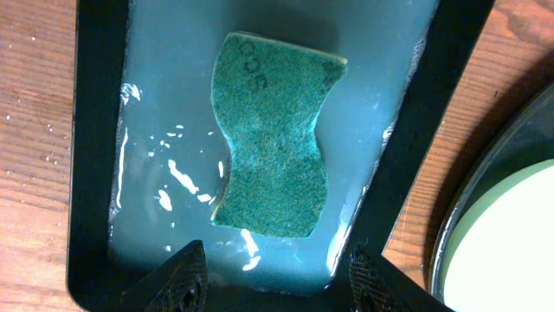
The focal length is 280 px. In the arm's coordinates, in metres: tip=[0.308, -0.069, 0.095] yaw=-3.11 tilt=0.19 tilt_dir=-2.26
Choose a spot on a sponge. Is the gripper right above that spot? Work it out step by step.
Sponge: at (273, 143)
Spot straight below the gripper: (260, 167)
Error right in the picture ≈ 0.008 m
Error up in the picture ≈ 0.016 m
Picture right, in the arm's axes = (cos(yaw), sin(yaw)) = (cos(-3.11), sin(-3.11)) = (-1.000, -0.032)
Picture up, in the arm's axes = (-sin(yaw), cos(yaw)) = (0.032, -1.000)
Move = error right · picture right + error up · picture up = 0.008 · (-1.000, -0.032) + 0.016 · (0.032, -1.000) = (-0.007, -0.016) m
New position = tip + move = (0.308, -0.069) + (-0.007, -0.016) = (0.301, -0.085) m
Distance to move = √((-0.007)² + (-0.016)²) = 0.017 m
Lined up (within 0.02 m)? 0.017 < 0.02, so yes
